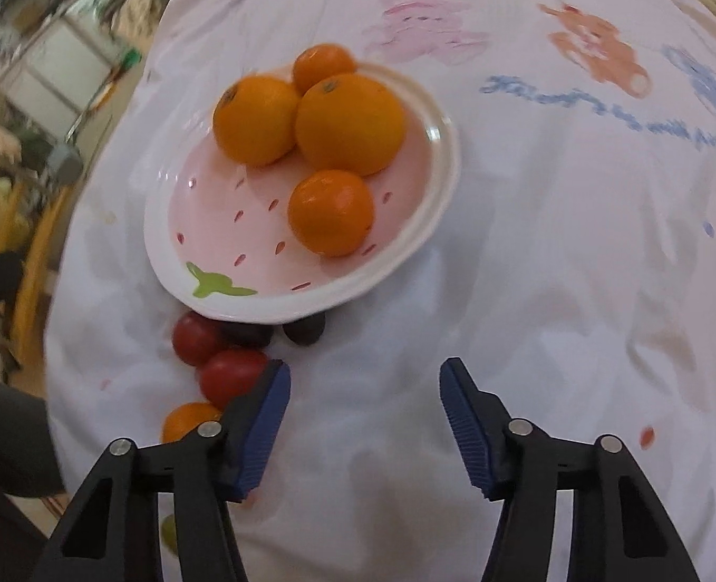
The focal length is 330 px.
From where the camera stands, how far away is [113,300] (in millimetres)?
186

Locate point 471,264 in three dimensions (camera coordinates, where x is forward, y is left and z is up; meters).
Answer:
(0.150, -0.054, 0.012)

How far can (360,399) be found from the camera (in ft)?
0.477

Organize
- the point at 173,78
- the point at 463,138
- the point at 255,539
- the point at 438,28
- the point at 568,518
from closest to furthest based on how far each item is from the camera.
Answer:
the point at 568,518 < the point at 255,539 < the point at 463,138 < the point at 438,28 < the point at 173,78

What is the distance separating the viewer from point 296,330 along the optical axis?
0.156 m

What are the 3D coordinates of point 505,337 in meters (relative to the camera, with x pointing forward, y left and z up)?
(0.135, -0.067, -0.021)

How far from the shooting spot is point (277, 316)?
140 mm

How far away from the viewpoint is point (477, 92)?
175mm

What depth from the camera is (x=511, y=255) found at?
0.475 ft

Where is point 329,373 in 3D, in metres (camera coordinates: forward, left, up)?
(0.154, 0.014, -0.040)

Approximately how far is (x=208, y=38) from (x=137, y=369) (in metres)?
0.341

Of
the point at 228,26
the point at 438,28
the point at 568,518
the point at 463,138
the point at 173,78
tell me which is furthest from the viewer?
the point at 228,26

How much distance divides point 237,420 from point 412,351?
0.087 metres

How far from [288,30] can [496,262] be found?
0.955 feet

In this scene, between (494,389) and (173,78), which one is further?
(173,78)

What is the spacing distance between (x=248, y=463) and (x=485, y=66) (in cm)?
26.3

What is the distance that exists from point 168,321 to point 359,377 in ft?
0.400

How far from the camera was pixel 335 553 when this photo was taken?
111 millimetres

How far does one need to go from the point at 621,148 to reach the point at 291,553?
299 mm

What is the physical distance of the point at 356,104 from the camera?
14.5 cm

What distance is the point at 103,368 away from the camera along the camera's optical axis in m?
0.172

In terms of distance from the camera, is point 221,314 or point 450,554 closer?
point 450,554
